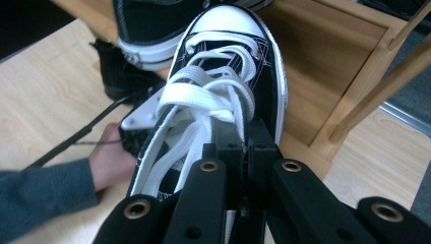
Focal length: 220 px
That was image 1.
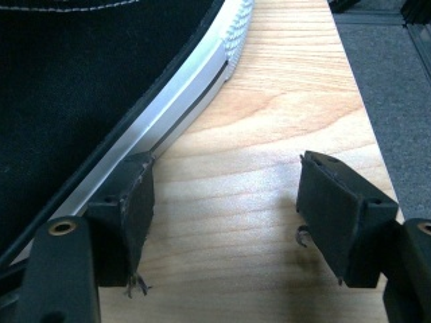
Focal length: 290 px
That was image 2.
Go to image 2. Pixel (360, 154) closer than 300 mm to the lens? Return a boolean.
True
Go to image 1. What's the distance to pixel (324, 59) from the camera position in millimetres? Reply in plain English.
Along the camera's viewing axis, pixel (324, 59) is 232 mm out.
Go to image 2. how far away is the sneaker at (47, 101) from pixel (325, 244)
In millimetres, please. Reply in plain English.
As the crow flies, pixel (325, 244) to the sneaker at (47, 101) is 84 mm.
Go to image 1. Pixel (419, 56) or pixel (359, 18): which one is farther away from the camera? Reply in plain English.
Ranking pixel (419, 56) and pixel (359, 18) by depth, the farther comes out as pixel (359, 18).
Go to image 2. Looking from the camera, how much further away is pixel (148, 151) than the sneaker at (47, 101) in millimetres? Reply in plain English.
The difference in camera distance, pixel (148, 151) minus the sneaker at (47, 101), is 35 mm.
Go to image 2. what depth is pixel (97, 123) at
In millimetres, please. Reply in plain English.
Pixel (97, 123) appears at a camera distance of 91 mm.
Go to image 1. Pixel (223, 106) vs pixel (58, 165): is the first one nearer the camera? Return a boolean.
True
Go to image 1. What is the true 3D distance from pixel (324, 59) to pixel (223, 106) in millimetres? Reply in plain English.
From pixel (324, 59) to pixel (223, 106) it is 177 mm.
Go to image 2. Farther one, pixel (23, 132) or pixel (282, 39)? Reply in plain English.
Of pixel (23, 132) and pixel (282, 39), the more remote from the camera is pixel (282, 39).
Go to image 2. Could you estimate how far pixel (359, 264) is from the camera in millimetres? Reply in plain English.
The estimated depth of pixel (359, 264) from the camera is 72 mm.
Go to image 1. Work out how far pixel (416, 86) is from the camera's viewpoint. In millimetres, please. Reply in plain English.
The camera is separated from pixel (416, 86) by 1127 mm.
